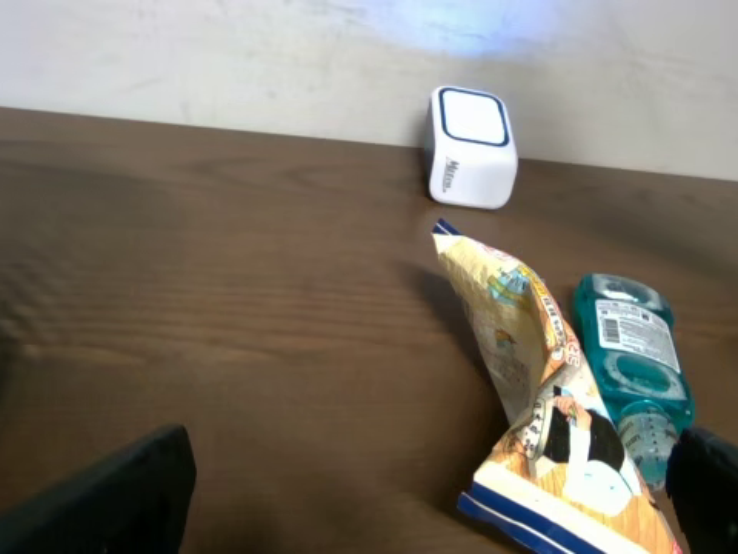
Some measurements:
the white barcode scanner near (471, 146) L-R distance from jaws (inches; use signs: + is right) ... 1.7
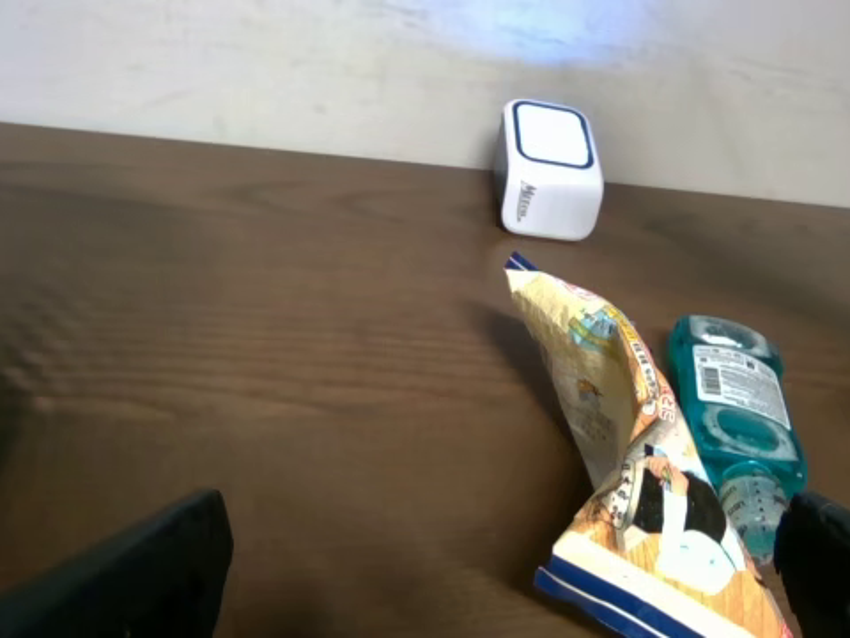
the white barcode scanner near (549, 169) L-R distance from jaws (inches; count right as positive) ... 1.7
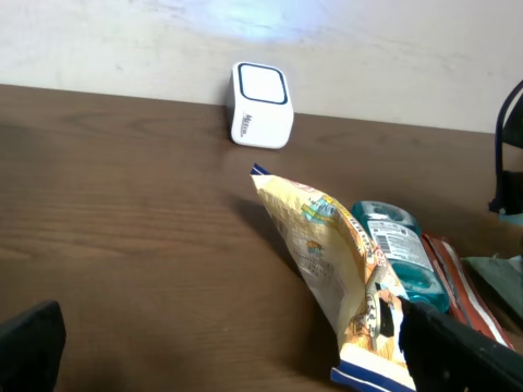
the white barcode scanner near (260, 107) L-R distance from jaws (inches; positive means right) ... 1.7
